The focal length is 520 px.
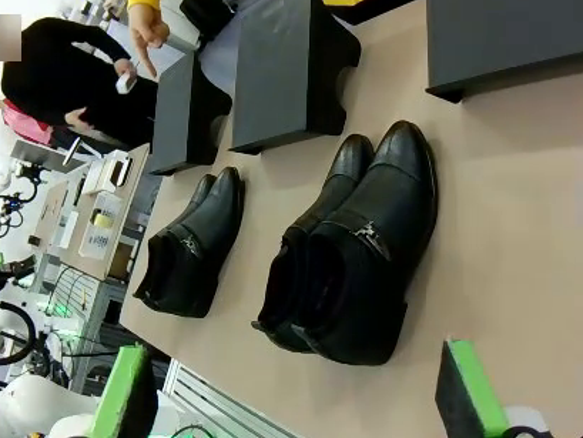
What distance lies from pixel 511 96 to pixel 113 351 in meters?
1.948

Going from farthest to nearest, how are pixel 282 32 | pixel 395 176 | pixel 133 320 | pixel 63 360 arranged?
1. pixel 63 360
2. pixel 133 320
3. pixel 282 32
4. pixel 395 176

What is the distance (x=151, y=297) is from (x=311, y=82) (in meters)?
0.441

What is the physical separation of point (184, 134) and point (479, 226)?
2.287ft

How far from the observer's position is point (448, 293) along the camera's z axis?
0.481m

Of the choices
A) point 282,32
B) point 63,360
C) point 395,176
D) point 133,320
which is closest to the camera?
point 395,176

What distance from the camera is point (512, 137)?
47.5 cm

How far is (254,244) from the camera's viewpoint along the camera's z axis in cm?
80.8

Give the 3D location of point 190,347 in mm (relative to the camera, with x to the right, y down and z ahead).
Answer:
(-174, 221, 862)

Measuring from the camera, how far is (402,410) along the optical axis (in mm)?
473

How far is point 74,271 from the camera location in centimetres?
235.7

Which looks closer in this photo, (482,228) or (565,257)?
(565,257)

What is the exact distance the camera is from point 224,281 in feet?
2.758

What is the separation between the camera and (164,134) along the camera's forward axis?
1116 mm

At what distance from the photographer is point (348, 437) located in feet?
1.694

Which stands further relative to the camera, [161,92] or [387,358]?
[161,92]

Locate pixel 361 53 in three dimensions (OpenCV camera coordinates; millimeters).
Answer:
(106, -249, 748)

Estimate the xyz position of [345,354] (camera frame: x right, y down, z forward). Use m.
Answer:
(0.052, 0.130, 0.486)

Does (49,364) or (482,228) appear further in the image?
(49,364)

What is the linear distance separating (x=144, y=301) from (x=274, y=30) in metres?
0.499

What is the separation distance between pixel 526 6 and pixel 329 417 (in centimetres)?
46.7

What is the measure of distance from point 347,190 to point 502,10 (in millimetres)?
258

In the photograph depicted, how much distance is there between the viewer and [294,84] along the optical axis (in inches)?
27.78
